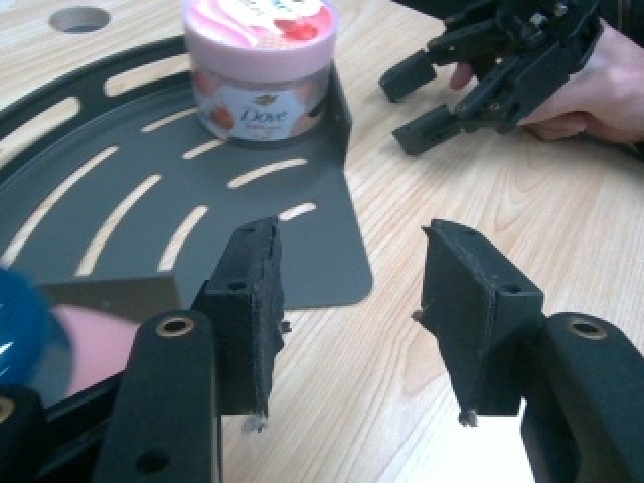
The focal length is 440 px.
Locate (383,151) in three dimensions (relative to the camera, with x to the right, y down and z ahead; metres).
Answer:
(0.043, -0.063, 0.311)

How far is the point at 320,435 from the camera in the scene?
189mm

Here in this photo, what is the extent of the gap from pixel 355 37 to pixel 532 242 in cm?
25.7

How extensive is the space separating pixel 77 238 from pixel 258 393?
199 millimetres

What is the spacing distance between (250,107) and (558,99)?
0.197 metres

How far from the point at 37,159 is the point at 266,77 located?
0.150 metres

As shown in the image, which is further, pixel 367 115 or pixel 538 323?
pixel 367 115

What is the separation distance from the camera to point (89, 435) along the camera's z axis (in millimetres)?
62

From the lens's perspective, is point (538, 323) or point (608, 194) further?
point (608, 194)

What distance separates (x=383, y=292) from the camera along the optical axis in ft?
0.781

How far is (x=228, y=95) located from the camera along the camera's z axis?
26.5cm

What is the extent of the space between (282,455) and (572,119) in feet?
0.962

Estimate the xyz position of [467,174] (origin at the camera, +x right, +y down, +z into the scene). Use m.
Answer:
(0.102, -0.047, 0.307)

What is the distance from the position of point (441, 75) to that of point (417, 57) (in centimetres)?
7.0

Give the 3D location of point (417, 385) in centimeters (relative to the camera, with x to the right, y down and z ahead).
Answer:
(4.5, 6.8, 20.8)

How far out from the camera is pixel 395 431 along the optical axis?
193 mm

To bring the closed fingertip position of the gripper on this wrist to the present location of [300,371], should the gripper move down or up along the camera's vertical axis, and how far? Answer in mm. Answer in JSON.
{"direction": "down", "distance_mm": 53}

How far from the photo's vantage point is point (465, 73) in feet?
1.063

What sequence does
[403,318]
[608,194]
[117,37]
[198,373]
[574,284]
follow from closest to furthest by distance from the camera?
[198,373], [403,318], [574,284], [608,194], [117,37]

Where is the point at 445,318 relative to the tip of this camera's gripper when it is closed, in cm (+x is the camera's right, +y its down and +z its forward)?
(1.9, 0.9, -2.0)

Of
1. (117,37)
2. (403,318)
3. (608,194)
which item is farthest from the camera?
(117,37)

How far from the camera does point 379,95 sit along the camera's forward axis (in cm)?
35.4

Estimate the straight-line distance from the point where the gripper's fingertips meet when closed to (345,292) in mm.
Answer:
121

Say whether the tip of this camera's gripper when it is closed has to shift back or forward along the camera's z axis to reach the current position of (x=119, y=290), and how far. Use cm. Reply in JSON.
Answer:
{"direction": "forward", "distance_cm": 7.1}

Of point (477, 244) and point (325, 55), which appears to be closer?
point (477, 244)

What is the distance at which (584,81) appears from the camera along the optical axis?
278 mm

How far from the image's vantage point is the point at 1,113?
0.232 m
